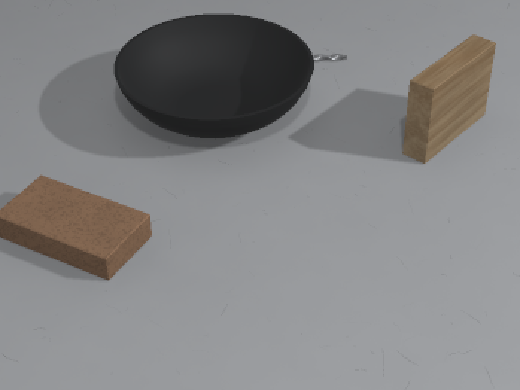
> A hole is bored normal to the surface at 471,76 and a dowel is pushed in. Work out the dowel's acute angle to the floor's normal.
roughly 90°
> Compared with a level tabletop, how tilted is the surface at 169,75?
roughly 37°
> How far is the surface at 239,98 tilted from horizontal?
roughly 0°
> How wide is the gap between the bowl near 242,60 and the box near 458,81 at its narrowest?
roughly 83mm
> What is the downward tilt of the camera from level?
roughly 39°
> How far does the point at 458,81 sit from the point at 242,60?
roughly 205mm
